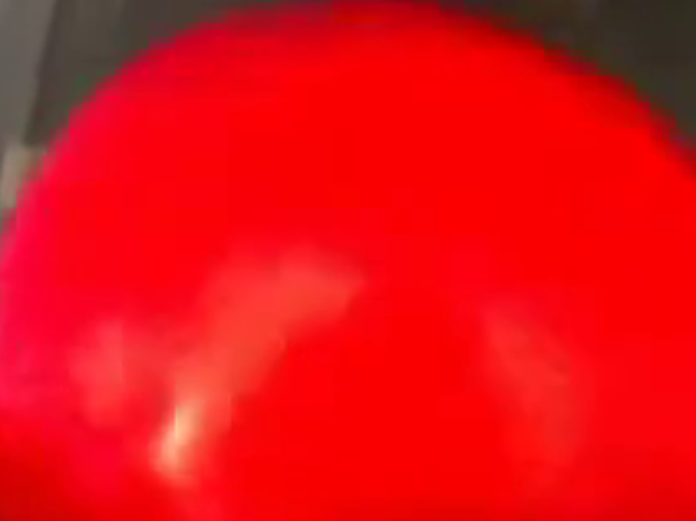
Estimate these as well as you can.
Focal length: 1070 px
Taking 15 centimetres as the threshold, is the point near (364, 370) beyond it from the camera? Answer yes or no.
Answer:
No
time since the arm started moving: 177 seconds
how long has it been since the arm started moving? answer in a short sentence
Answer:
it's been 177 seconds since the arm started moving.
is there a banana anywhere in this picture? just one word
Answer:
no
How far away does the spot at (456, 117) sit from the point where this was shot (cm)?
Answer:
7.7 centimetres
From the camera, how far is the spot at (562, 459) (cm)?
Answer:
7.2 centimetres
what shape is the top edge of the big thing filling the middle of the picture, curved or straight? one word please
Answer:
curved
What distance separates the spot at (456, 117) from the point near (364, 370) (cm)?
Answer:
1.9 centimetres
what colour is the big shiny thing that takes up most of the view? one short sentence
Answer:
it's bright red.
